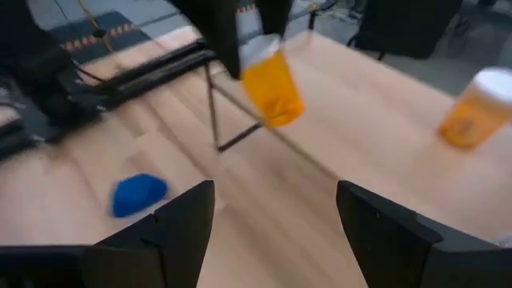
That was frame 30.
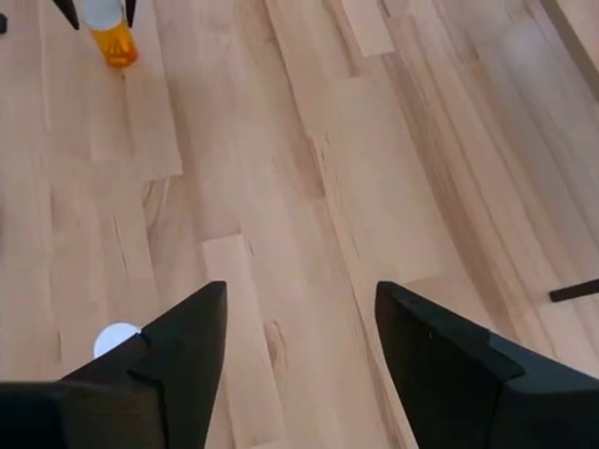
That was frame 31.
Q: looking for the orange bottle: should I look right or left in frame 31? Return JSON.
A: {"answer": "left"}
